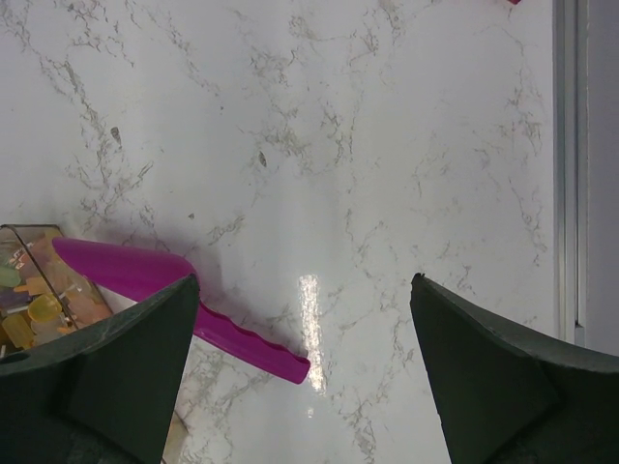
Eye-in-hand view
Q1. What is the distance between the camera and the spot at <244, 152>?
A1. roughly 0.338 m

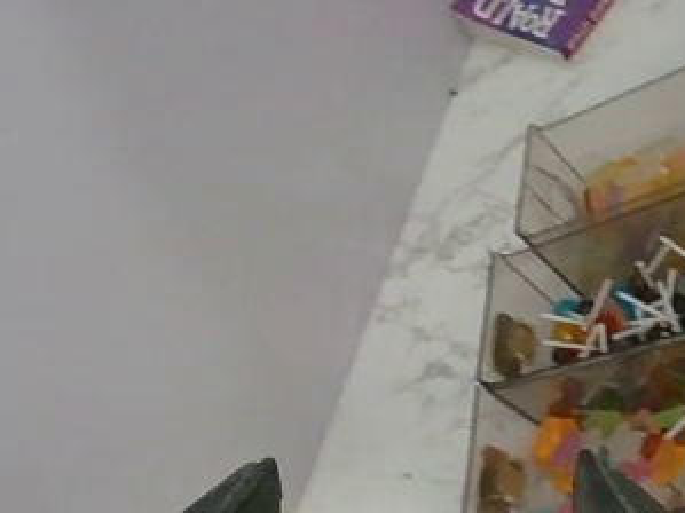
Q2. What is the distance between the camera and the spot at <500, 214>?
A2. roughly 0.600 m

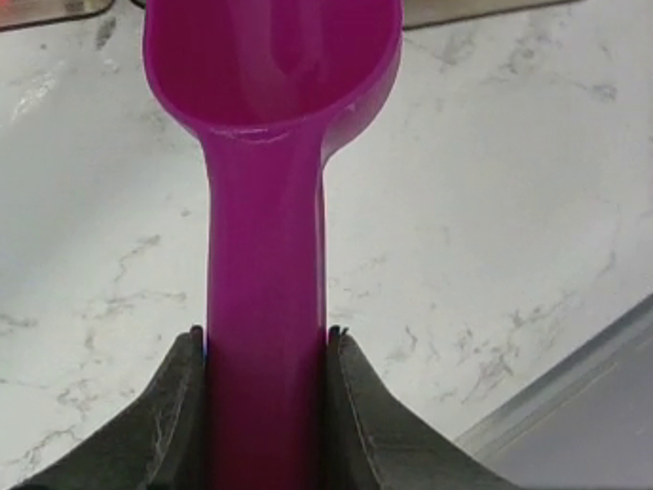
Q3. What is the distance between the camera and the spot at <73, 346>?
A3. roughly 0.342 m

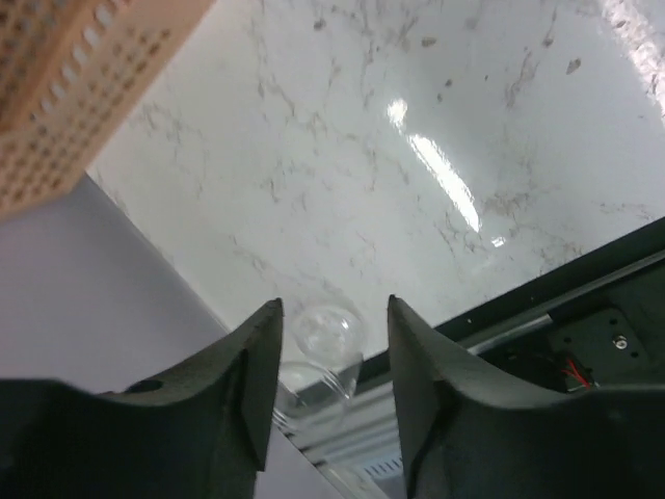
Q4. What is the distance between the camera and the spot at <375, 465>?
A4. roughly 0.519 m

